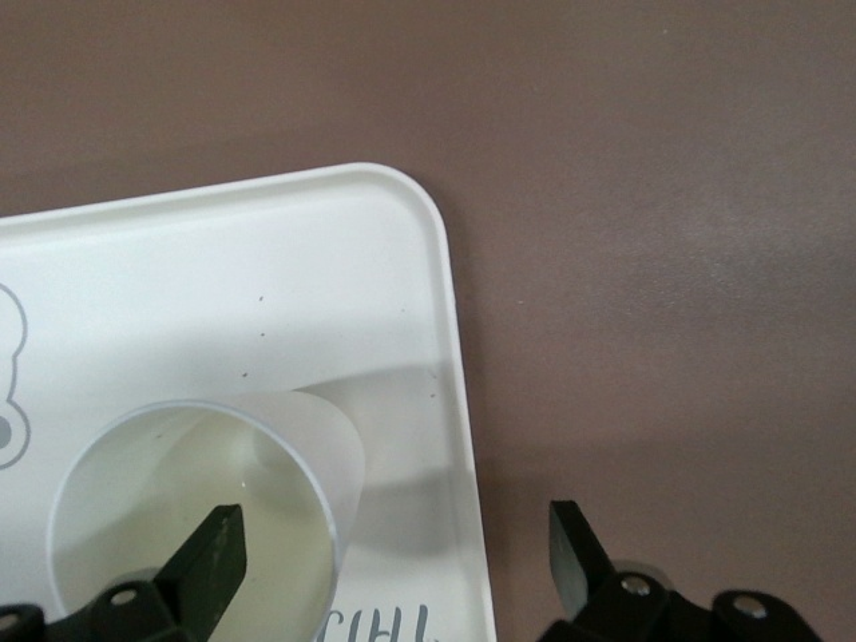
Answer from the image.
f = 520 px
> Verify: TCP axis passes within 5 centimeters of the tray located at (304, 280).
No.
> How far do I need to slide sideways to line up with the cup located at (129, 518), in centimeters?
8.0 centimeters to the left.
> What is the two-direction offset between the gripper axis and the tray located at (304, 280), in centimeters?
4.0 centimeters to the left, 7.1 centimeters up.
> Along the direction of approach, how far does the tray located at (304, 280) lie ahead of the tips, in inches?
2.2 inches.
